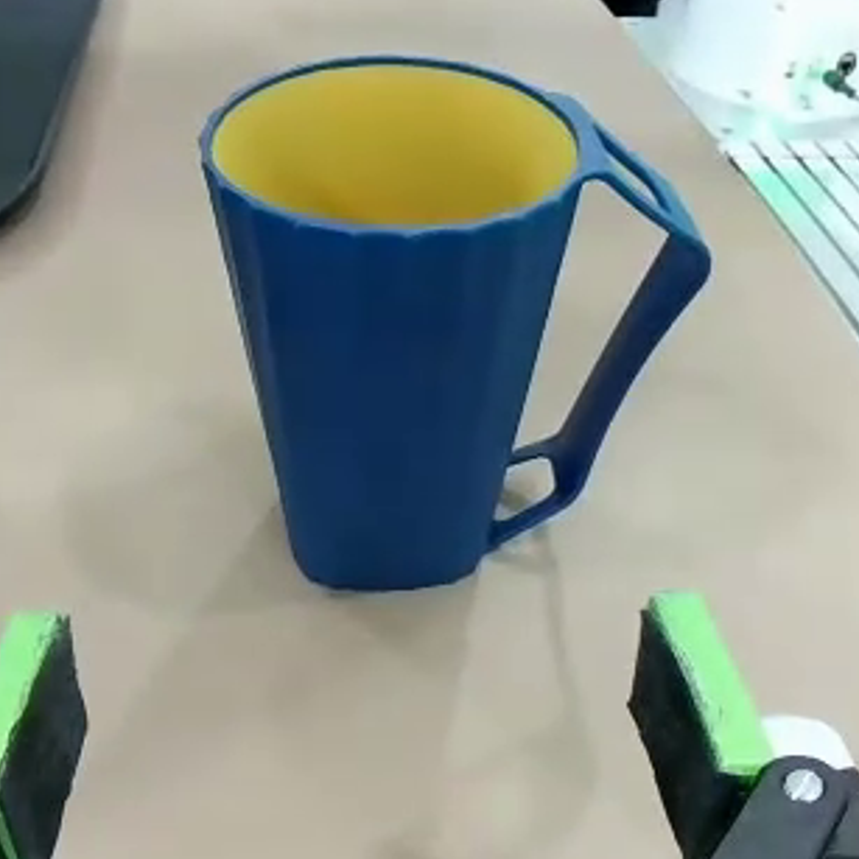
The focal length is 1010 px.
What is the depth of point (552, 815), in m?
0.21
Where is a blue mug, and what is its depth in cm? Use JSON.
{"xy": [415, 328], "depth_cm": 19.5}
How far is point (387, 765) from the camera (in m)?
0.22
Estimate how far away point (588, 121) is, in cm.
20.8
